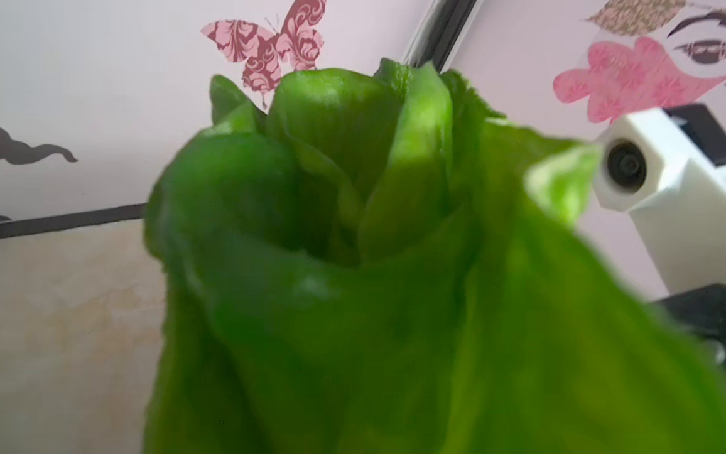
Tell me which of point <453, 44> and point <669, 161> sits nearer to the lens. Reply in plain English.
Comparing point <453, 44> with point <669, 161>, the nearer to the camera is point <669, 161>.
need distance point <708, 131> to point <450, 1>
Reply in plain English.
Between point <708, 131> and point <450, 1>, the distance is 56.1 centimeters.
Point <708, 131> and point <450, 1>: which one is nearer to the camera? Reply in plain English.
The nearer to the camera, of point <708, 131> and point <450, 1>, is point <708, 131>.
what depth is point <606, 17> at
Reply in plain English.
The estimated depth of point <606, 17> from the camera is 51.0 centimeters.
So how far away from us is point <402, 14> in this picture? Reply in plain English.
Point <402, 14> lies at roughly 62.8 centimeters from the camera.
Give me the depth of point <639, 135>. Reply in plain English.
The distance from the camera to point <639, 135> is 15.9 centimeters.
